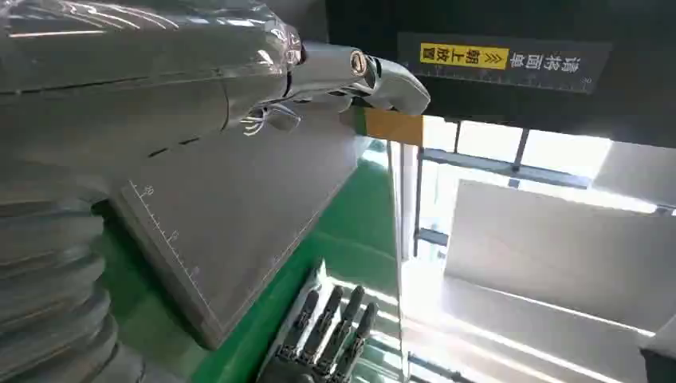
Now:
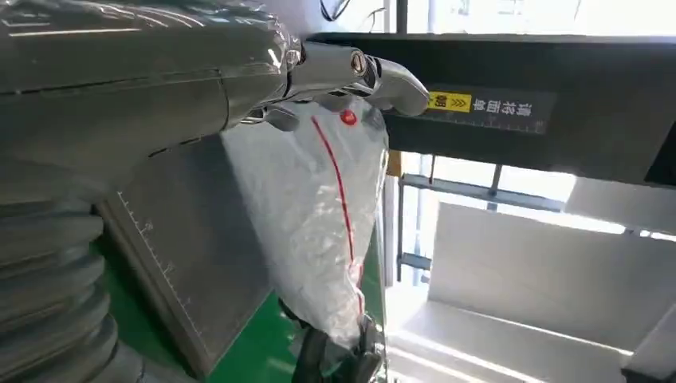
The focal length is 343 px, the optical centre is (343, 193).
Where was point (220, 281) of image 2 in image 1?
[230, 250]
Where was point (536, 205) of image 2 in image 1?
[561, 181]
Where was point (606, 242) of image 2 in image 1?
[634, 221]
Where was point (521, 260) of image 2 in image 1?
[542, 238]
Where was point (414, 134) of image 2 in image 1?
[441, 96]
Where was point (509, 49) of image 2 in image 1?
out of view
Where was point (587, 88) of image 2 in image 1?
[652, 36]
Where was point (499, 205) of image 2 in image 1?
[521, 181]
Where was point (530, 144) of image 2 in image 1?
[574, 105]
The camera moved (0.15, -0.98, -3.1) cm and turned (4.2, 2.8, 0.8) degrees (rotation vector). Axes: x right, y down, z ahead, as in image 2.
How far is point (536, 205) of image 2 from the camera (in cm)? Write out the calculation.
In image 1: (561, 181)
Lens distortion: small
With the camera's turn undone = (561, 181) rotated by (-4.2, -2.8, -0.8) degrees = (538, 203)
Parallax in x = 538 - 536 = 2 px, too small to triangulate
Depth ≈ 264.0 cm
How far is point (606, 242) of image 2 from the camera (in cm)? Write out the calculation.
In image 1: (634, 221)
Lens distortion: small
With the camera's turn undone = (634, 221) rotated by (-4.2, -2.8, -0.8) degrees = (609, 241)
Parallax in x = 609 - 606 = 3 px, too small to triangulate
Depth ≈ 233.7 cm
